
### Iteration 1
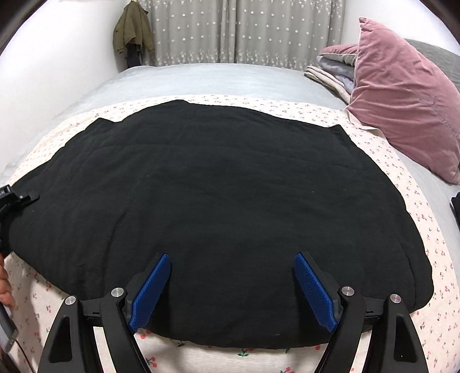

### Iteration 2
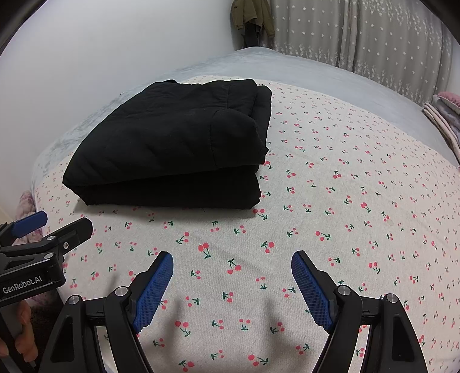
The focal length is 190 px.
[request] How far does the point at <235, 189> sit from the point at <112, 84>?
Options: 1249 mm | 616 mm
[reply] 1249 mm
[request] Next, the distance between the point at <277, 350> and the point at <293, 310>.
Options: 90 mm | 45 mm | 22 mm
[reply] 45 mm
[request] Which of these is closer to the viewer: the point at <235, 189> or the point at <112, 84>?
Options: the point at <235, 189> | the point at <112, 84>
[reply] the point at <235, 189>
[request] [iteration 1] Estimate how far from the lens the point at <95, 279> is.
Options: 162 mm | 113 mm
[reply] 113 mm
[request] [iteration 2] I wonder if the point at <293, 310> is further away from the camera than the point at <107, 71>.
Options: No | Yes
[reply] No
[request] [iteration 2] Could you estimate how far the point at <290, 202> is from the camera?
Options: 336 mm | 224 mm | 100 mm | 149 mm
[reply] 224 mm
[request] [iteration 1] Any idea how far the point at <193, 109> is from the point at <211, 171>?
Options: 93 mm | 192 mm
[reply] 192 mm
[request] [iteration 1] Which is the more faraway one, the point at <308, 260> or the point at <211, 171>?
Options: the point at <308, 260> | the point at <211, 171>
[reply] the point at <211, 171>
